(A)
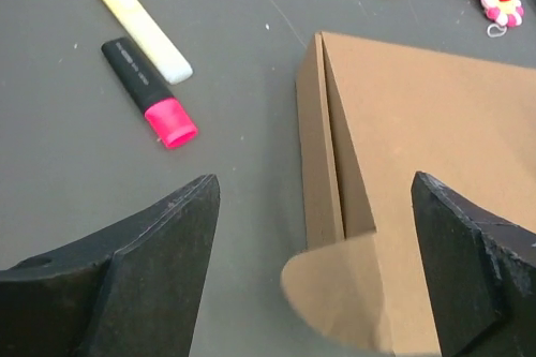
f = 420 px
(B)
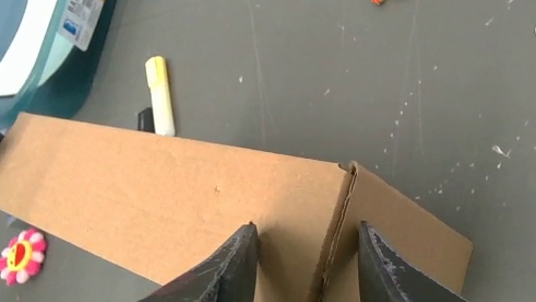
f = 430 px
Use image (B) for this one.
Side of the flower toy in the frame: left.
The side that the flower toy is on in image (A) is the right.
